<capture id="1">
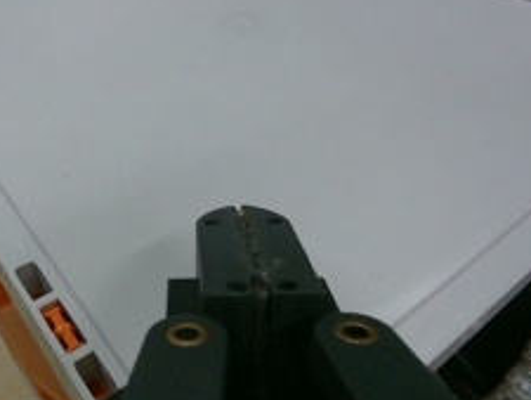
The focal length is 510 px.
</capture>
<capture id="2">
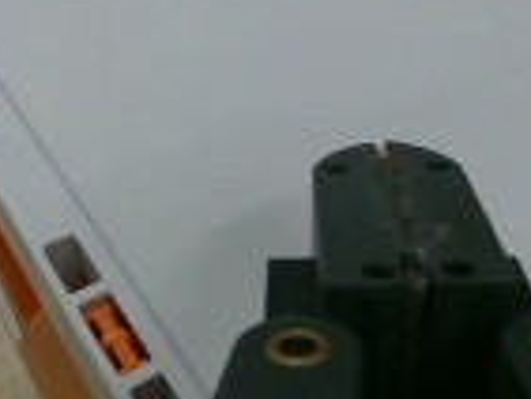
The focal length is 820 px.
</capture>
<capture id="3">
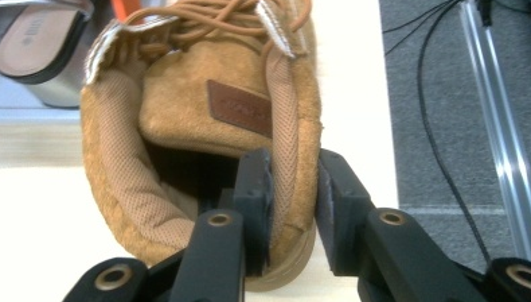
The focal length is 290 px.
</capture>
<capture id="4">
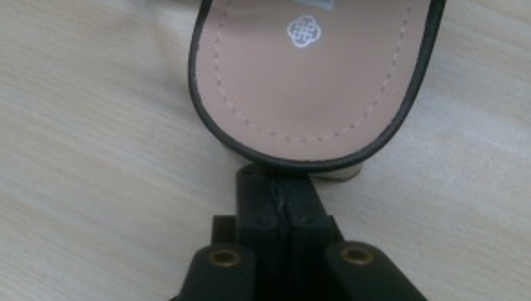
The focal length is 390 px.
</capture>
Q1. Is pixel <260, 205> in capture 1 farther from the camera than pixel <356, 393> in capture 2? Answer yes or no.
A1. Yes.

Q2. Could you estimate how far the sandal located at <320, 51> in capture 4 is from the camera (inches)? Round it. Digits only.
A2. 4

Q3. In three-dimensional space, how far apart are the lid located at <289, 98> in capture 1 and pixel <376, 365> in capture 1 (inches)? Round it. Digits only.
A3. 4

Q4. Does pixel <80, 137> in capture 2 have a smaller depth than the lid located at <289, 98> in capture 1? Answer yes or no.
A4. Yes.

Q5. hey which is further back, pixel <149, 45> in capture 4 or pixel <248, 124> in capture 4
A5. pixel <149, 45> in capture 4

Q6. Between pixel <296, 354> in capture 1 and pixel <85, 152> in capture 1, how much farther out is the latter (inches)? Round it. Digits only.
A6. 2

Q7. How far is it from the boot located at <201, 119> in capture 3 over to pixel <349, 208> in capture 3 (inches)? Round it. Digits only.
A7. 2

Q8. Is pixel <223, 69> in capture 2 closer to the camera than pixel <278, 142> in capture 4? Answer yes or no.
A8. No.

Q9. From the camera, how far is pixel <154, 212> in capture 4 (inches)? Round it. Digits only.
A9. 5

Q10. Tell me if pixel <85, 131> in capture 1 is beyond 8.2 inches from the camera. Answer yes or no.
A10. No.

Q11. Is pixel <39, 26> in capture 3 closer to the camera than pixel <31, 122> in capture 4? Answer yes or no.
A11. No.

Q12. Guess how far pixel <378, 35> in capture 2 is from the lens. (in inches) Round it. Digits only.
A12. 6

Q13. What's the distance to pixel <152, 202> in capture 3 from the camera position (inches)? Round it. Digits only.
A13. 3

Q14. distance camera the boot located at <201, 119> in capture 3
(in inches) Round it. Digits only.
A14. 4

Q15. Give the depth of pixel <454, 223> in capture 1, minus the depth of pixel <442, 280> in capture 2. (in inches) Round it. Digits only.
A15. 2

